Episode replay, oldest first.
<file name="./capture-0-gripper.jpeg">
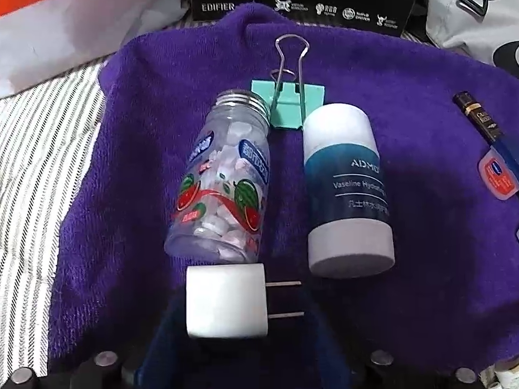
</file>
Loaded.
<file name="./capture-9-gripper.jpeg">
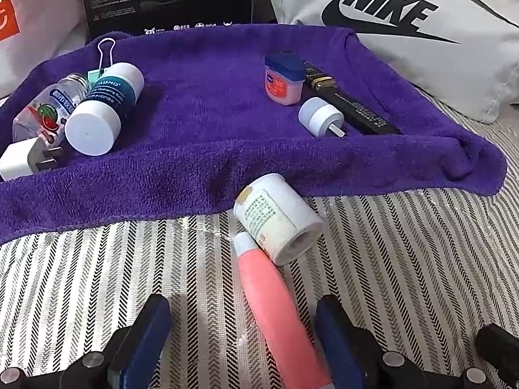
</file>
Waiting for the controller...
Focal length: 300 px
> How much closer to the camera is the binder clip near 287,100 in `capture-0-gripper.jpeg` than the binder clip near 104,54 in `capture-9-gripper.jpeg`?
63 mm.
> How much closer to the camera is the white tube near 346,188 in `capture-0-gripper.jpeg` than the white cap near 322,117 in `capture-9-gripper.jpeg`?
60 mm.
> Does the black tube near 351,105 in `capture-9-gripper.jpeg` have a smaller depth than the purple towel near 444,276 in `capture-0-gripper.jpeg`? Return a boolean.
False
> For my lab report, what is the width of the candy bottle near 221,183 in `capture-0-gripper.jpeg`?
34 mm.
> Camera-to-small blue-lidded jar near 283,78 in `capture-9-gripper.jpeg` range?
193 mm.
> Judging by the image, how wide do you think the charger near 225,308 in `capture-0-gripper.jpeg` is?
28 mm.
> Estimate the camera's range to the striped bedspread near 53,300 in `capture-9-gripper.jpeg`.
123 mm.
